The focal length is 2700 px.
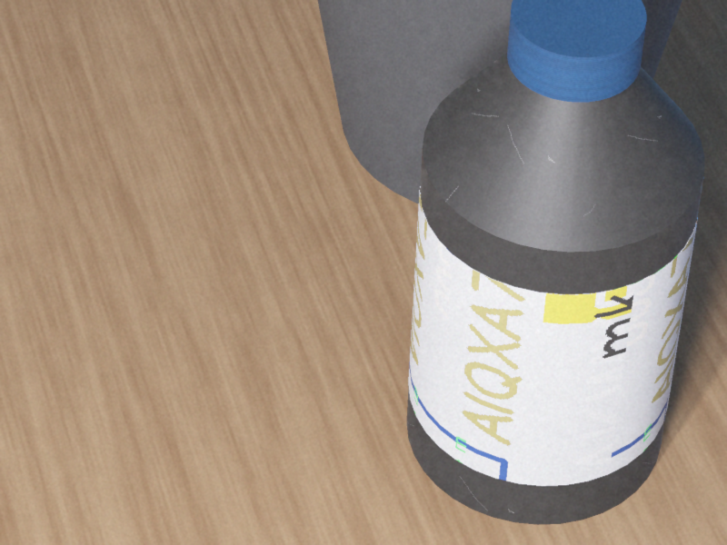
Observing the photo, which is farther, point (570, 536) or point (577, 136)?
point (570, 536)

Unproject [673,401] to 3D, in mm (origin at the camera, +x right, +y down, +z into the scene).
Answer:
(80, 33, 699)

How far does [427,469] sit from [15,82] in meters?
0.188

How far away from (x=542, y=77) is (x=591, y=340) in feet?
0.222

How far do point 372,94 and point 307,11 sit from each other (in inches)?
3.54

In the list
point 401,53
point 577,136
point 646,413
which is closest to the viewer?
point 577,136

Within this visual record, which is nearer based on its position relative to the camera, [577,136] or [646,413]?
[577,136]

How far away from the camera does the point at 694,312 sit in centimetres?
72.2

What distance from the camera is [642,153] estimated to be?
1.979 feet

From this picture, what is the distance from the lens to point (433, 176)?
616 millimetres

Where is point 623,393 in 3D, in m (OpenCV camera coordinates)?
(0.062, 0.029, 0.641)

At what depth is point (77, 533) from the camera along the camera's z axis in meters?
0.663

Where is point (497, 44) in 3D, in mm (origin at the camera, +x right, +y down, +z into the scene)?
(34, -58, 686)

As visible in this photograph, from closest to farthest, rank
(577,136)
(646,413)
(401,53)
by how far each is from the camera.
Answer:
(577,136) → (646,413) → (401,53)

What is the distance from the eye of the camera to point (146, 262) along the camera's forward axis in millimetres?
730

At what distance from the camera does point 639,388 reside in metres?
0.644

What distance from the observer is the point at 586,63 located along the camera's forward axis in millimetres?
585

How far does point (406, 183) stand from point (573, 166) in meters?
0.150

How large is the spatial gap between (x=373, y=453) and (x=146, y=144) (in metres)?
0.131

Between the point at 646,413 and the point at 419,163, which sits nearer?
the point at 646,413

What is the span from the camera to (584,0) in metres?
0.598

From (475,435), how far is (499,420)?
0.010m

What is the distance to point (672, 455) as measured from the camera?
27.00 inches
